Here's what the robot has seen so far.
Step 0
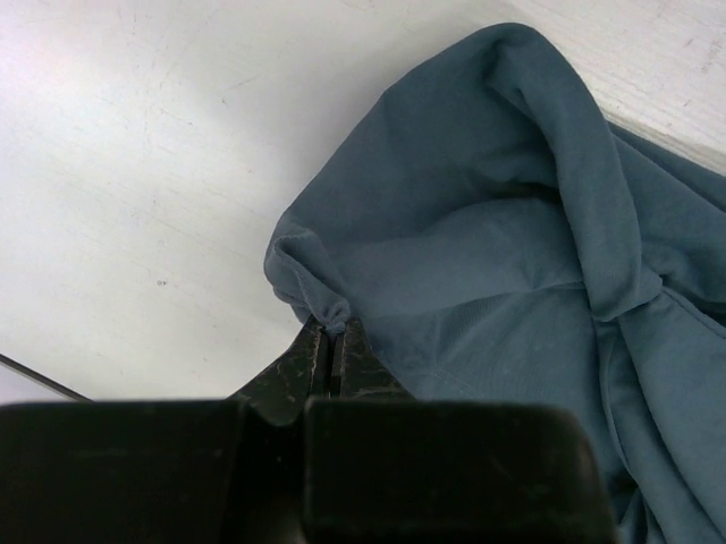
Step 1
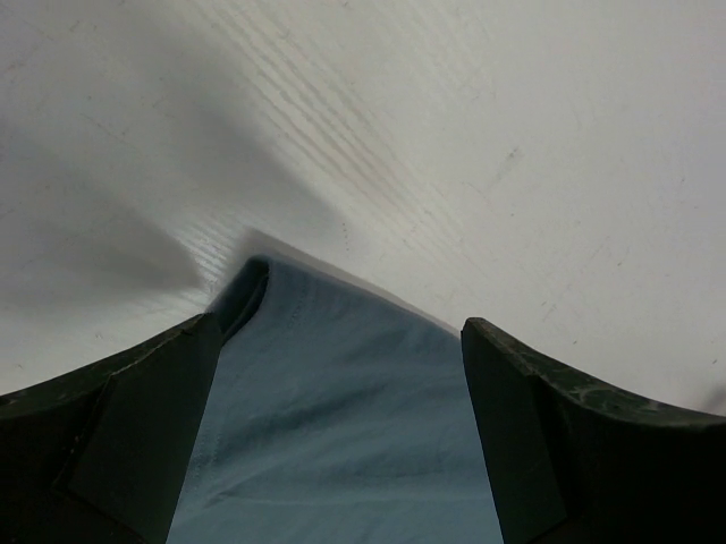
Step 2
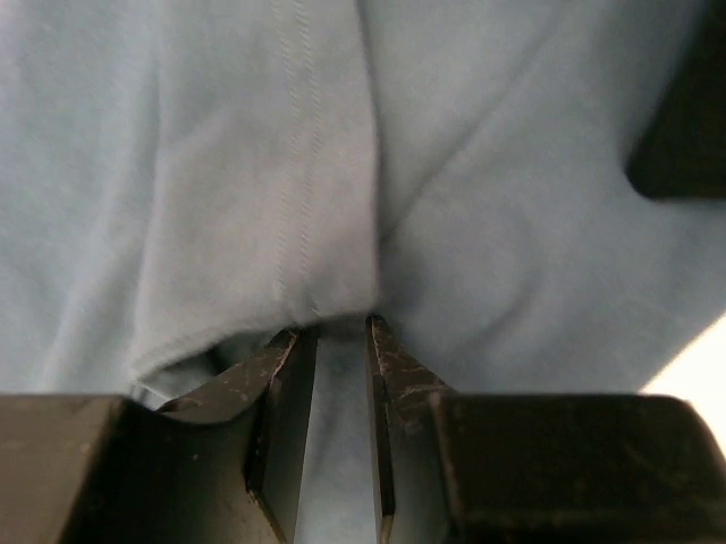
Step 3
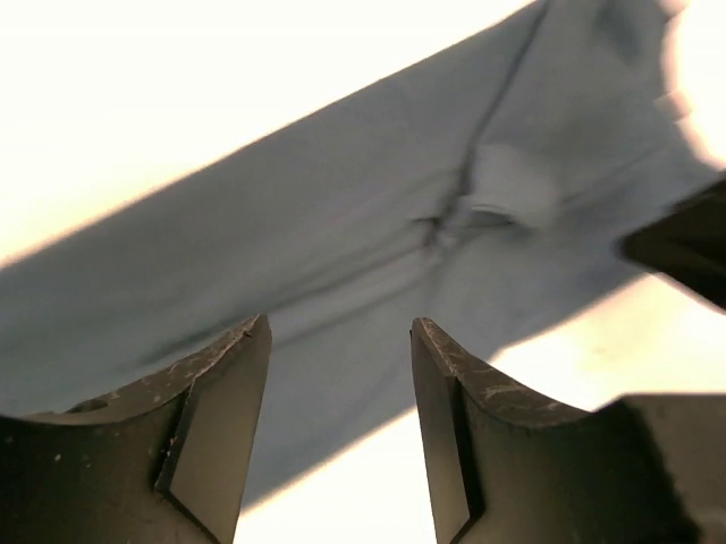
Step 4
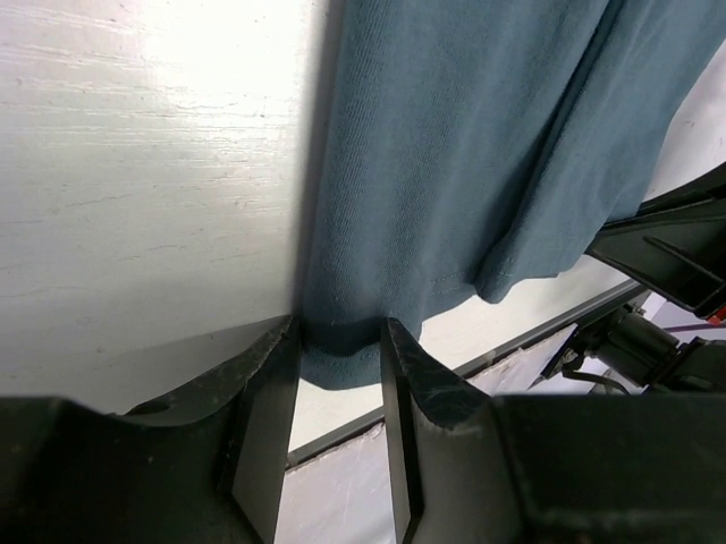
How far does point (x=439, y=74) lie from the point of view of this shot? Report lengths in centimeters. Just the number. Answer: 11.9
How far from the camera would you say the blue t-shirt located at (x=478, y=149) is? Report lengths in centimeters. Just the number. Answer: 14.9
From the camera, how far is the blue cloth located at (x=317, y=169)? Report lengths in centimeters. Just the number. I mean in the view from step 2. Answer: 12.3
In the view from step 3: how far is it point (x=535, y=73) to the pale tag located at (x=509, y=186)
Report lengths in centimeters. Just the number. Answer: 9.6
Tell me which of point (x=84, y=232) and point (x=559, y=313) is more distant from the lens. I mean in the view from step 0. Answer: point (x=84, y=232)
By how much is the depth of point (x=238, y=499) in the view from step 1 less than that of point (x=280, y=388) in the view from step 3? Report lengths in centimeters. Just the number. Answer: 10.0
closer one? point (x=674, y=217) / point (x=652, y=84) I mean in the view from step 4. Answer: point (x=652, y=84)
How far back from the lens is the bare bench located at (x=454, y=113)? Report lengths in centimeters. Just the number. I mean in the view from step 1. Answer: 17.2
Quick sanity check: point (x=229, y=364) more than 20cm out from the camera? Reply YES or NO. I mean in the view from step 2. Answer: NO
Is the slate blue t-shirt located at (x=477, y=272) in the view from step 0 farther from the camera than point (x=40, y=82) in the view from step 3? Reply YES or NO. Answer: NO
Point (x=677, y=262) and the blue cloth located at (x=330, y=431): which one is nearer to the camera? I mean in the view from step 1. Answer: blue cloth located at (x=330, y=431)
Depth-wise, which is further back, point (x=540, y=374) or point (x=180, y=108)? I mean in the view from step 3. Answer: point (x=540, y=374)
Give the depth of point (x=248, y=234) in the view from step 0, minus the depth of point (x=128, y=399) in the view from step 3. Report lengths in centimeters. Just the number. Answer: 20.1
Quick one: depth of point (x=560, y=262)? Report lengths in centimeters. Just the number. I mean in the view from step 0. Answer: 22.3
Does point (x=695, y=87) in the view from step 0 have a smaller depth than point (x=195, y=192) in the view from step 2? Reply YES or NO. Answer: NO
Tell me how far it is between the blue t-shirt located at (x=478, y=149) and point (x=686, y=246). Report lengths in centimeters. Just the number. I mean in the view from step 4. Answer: 18.0
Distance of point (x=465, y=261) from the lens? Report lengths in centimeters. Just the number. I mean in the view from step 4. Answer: 18.3
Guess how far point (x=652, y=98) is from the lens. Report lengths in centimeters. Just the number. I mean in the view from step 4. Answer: 21.1
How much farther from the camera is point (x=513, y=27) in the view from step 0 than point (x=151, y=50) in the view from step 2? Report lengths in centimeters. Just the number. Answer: 7.1
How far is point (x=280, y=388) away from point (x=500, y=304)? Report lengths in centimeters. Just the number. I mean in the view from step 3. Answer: 17.5
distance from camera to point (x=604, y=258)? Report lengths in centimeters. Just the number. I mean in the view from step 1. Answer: 27.2
